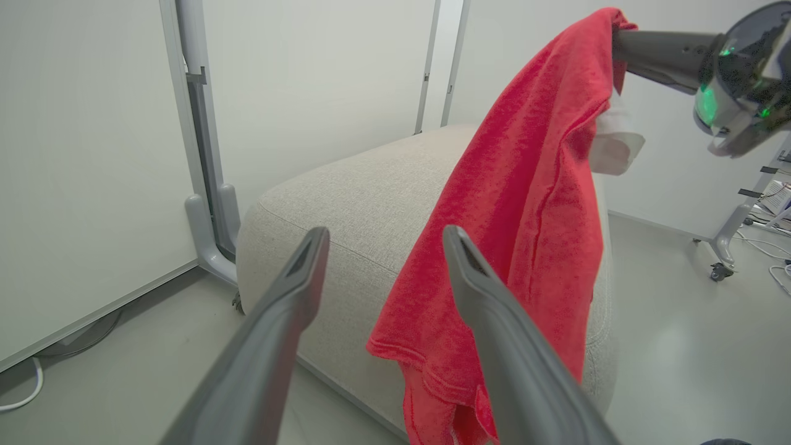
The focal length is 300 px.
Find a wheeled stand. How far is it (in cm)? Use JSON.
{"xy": [722, 246], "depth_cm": 107.0}
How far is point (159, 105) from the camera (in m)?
0.55
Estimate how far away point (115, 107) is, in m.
0.49
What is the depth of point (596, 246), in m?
0.16
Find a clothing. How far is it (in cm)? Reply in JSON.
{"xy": [525, 186], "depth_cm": 19.2}
